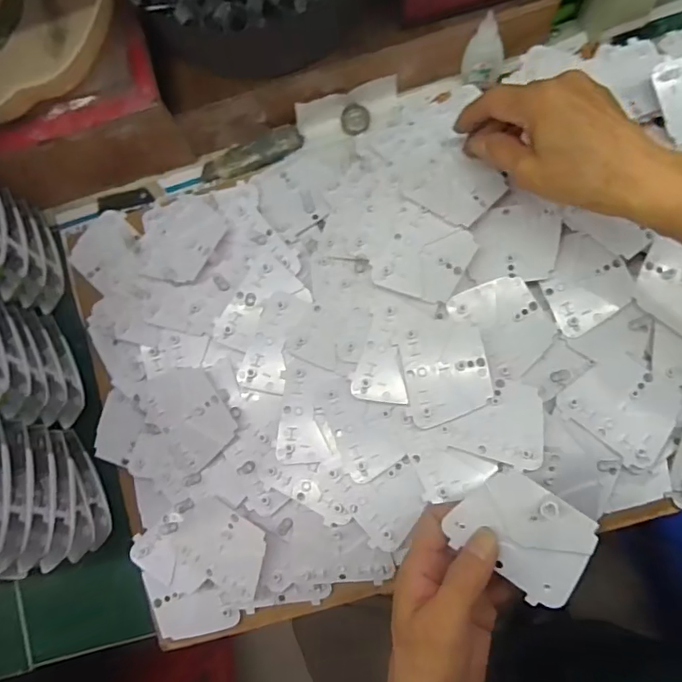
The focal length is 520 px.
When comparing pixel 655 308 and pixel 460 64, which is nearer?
pixel 655 308

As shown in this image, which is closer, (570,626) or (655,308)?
(655,308)

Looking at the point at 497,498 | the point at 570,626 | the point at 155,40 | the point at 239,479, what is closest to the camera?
the point at 497,498

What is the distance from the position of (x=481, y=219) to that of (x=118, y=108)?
1.043ft

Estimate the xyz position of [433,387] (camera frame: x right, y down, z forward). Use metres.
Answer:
(0.071, 0.036, 0.396)

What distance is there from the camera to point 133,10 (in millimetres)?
434

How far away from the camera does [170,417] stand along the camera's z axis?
415 mm

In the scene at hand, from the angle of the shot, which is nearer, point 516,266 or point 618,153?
point 618,153

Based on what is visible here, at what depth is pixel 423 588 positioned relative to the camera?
1.044 feet

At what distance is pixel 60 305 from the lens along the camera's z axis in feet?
1.604

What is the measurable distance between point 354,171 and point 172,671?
2.579 ft

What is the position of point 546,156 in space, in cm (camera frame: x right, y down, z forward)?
(13.2, -11.9, 34.4)

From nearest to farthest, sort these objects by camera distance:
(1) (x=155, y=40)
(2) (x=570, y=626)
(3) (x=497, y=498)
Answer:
(3) (x=497, y=498) → (1) (x=155, y=40) → (2) (x=570, y=626)

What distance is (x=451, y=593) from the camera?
300 mm

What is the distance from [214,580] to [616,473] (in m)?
0.331

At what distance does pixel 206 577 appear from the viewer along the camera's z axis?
0.409m

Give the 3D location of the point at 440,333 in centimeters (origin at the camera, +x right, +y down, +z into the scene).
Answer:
(7.8, -0.6, 40.8)

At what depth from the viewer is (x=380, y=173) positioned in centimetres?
44.9

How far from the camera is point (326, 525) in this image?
39.4 centimetres

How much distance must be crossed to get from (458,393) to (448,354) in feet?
0.100

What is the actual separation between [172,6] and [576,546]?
48.8 centimetres

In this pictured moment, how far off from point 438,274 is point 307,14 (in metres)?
0.237

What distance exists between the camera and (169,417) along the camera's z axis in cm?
41.5
